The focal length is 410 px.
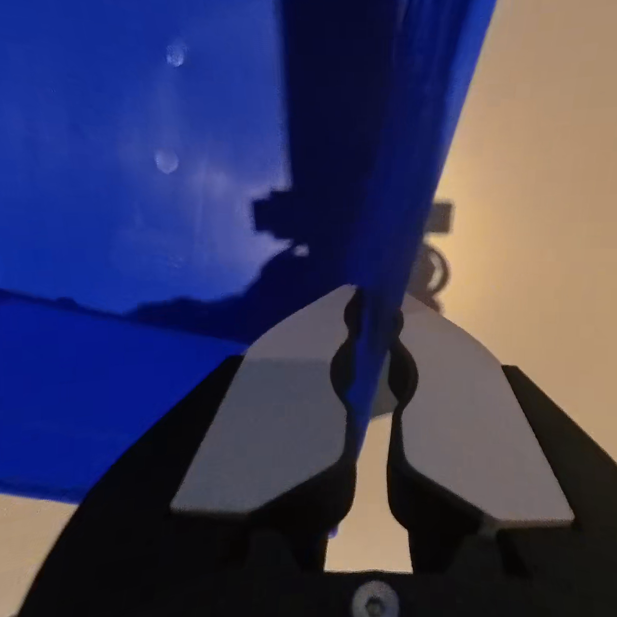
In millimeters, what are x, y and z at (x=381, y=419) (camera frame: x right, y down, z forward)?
(46, 69, 246)

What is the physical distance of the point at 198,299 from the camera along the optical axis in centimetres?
22.2

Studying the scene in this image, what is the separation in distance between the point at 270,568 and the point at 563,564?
0.130ft

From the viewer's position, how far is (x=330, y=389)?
0.084m

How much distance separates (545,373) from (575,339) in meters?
0.026

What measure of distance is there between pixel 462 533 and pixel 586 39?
0.672ft

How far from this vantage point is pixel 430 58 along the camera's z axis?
0.346 ft

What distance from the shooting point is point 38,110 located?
0.198 m

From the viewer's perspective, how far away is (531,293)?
205mm

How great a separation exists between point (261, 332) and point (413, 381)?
5.75 inches

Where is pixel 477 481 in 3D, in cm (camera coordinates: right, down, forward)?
(2.8, 2.8, 6.3)

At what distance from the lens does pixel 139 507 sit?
67 mm

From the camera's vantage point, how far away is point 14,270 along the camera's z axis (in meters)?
0.225

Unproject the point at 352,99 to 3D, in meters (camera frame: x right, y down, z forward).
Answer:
(0.020, -0.089, 0.178)

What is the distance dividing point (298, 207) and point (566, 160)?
0.129m

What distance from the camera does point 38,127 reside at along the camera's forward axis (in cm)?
20.0

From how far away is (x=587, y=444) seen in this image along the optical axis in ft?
0.216
